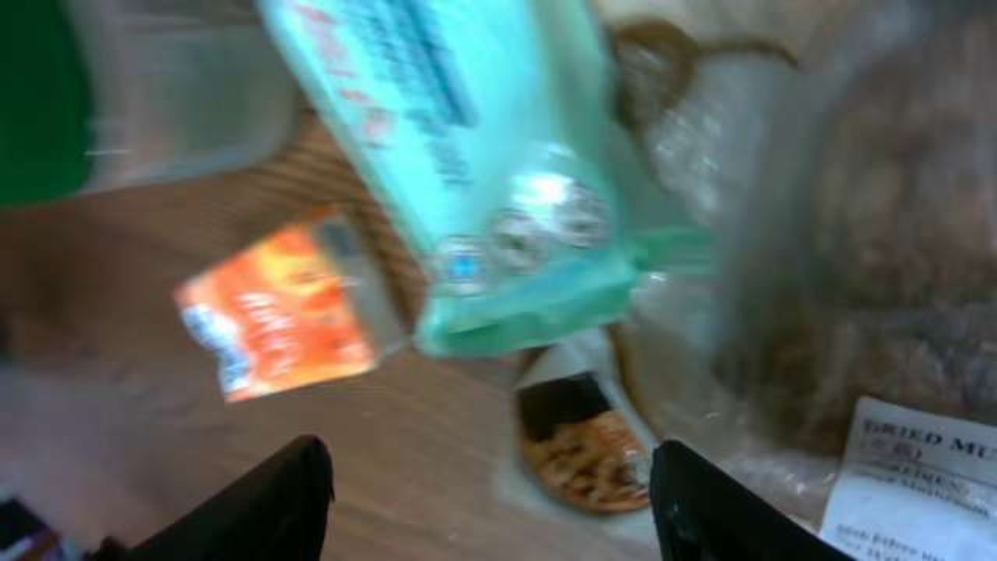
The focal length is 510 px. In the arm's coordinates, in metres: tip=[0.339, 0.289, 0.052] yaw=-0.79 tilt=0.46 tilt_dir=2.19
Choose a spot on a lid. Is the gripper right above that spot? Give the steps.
Lid: at (47, 98)
Where the gripper would land: (570, 357)
Error right in the image ≈ -0.094 m
Error up in the image ≈ 0.065 m
Image right, in the arm's axes = (cos(yaw), sin(yaw)) = (cos(-0.79), sin(-0.79)) = (0.704, -0.710)
Image up, in the arm's axes = (-sin(yaw), cos(yaw)) = (0.710, 0.704)
Move = error right · image right + error up · image up = -0.094 · (0.704, -0.710) + 0.065 · (0.710, 0.704) = (-0.020, 0.112) m
Target = tip + move = (0.339, 0.289) + (-0.020, 0.112) = (0.319, 0.401) m
Distance to move = √((-0.020)² + 0.112²) = 0.114 m
Lined up (within 0.02 m)? 0.114 ≥ 0.02, so no
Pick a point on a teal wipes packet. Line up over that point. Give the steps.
Teal wipes packet: at (461, 86)
Where the gripper would land: (570, 357)
Error right in the image ≈ -0.020 m
Error up in the image ≈ 0.066 m
Image right, in the arm's axes = (cos(yaw), sin(yaw)) = (cos(-0.79), sin(-0.79)) = (0.704, -0.710)
Image up, in the arm's axes = (-sin(yaw), cos(yaw)) = (0.710, 0.704)
Move = error right · image right + error up · image up = -0.020 · (0.704, -0.710) + 0.066 · (0.710, 0.704) = (0.033, 0.061) m
Target = tip + move = (0.339, 0.289) + (0.033, 0.061) = (0.372, 0.350) m
Distance to move = √(0.033² + 0.061²) = 0.069 m
Lined up before moving (within 0.02 m)? 0.069 ≥ 0.02, so no
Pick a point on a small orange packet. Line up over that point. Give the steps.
Small orange packet: at (285, 310)
Where the gripper would land: (570, 357)
Error right in the image ≈ -0.087 m
Error up in the image ≈ 0.002 m
Image right, in the arm's axes = (cos(yaw), sin(yaw)) = (cos(-0.79), sin(-0.79)) = (0.704, -0.710)
Image up, in the arm's axes = (-sin(yaw), cos(yaw)) = (0.710, 0.704)
Move = error right · image right + error up · image up = -0.087 · (0.704, -0.710) + 0.002 · (0.710, 0.704) = (-0.060, 0.063) m
Target = tip + move = (0.339, 0.289) + (-0.060, 0.063) = (0.279, 0.352) m
Distance to move = √((-0.060)² + 0.063²) = 0.087 m
Lined up before moving (within 0.02 m)? 0.087 ≥ 0.02, so no
